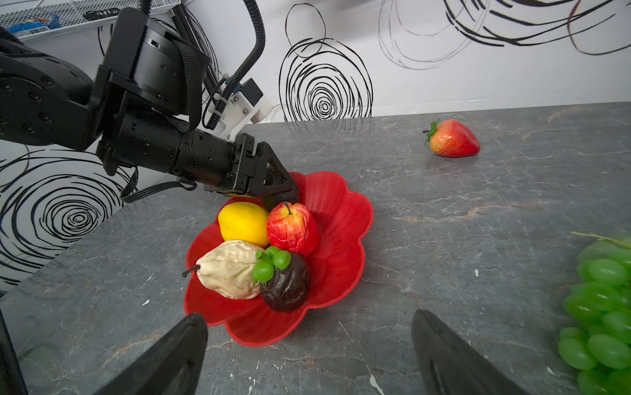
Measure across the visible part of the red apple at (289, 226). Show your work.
Actual span ≈ 6.6 cm
Edges: (268, 220), (318, 234)
Span in the image = √((318 - 268)² + (234 - 220)²) = 52 px
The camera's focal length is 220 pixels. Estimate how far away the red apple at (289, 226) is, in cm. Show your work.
Distance = focal length × actual span / span in the image = 220 × 6.6 / 52 = 27.9 cm
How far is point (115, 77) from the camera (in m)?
0.18
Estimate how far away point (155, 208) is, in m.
0.54
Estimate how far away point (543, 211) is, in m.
0.27
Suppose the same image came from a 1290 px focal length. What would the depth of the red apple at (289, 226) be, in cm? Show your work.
Distance = focal length × actual span / span in the image = 1290 × 6.6 / 52 = 163.7 cm
